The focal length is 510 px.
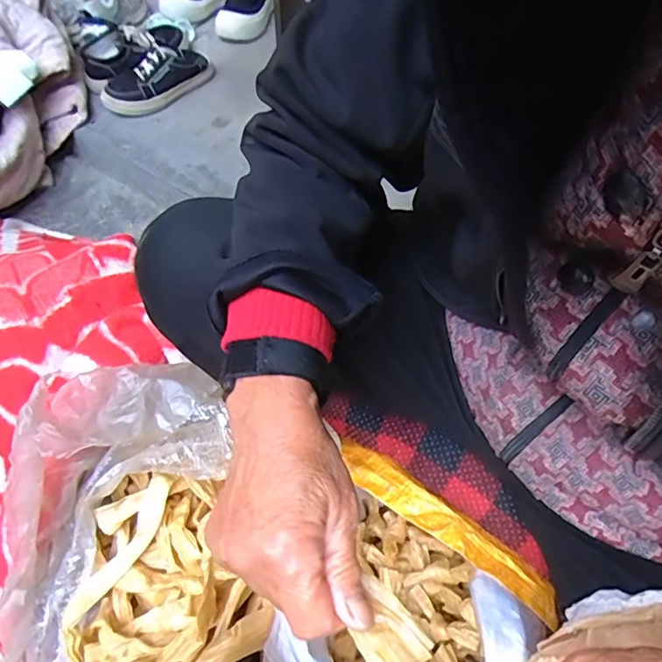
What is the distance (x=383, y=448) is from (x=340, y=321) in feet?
0.83

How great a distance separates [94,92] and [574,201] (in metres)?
1.12

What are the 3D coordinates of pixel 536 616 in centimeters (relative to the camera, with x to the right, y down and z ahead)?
(18.0, 25.0, 45.0)

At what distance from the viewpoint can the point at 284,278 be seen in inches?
11.94

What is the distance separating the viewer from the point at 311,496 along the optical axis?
0.839 feet

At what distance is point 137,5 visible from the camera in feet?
4.12

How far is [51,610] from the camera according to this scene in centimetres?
50.6

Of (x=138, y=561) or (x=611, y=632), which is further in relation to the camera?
(x=138, y=561)

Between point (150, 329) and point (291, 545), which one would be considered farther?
point (150, 329)

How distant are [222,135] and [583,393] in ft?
3.20

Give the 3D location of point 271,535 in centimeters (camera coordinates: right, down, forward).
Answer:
(-2.9, 9.7, 24.5)

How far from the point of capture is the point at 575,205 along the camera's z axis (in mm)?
209

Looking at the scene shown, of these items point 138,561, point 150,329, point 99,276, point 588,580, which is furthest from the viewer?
point 99,276

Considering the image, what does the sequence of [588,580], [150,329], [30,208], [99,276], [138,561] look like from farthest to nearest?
[30,208] > [99,276] > [150,329] > [138,561] > [588,580]

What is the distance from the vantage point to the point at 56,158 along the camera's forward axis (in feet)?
3.53

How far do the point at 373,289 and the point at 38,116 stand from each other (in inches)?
39.55

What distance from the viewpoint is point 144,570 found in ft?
1.65

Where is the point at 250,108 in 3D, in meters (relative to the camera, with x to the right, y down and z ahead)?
(-0.178, -0.489, 1.127)

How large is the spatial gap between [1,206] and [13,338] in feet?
1.64

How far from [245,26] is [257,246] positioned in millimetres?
1107

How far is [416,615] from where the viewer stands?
0.49 metres

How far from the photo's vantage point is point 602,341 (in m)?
0.26

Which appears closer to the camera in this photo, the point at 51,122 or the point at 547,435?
the point at 547,435
